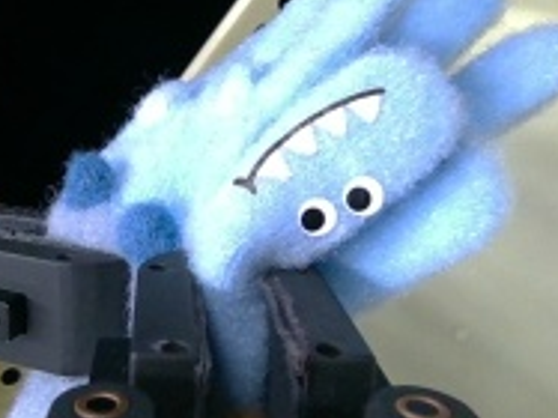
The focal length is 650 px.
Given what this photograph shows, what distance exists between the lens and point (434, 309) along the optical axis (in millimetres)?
239

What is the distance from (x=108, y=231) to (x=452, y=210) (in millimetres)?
65

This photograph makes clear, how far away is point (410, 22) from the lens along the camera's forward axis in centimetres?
10.0

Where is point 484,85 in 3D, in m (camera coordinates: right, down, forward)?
(0.028, -0.017, 0.099)

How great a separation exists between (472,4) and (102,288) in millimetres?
77

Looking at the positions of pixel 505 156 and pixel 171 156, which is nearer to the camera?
pixel 171 156

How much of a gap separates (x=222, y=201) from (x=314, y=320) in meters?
0.026

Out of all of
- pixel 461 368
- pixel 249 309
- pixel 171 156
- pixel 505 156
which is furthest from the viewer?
pixel 505 156

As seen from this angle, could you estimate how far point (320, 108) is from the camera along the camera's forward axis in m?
0.088

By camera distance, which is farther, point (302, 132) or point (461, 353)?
point (461, 353)

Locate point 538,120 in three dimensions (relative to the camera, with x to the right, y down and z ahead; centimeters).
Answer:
(8.9, -3.0, 25.0)

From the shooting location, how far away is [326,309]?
79mm

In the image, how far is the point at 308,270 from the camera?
0.299 feet

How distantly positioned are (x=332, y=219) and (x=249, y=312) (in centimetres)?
1.6

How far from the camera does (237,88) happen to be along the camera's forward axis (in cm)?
9.8

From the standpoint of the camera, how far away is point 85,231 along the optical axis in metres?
0.126

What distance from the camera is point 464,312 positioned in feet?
0.763

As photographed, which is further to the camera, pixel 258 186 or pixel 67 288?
pixel 67 288

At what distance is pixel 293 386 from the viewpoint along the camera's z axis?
0.225ft

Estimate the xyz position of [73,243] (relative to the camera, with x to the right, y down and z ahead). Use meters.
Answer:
(-0.041, 0.007, 0.126)

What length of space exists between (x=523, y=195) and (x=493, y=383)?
6.6 centimetres

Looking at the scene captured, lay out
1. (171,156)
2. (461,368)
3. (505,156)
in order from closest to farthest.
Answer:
(171,156) < (461,368) < (505,156)
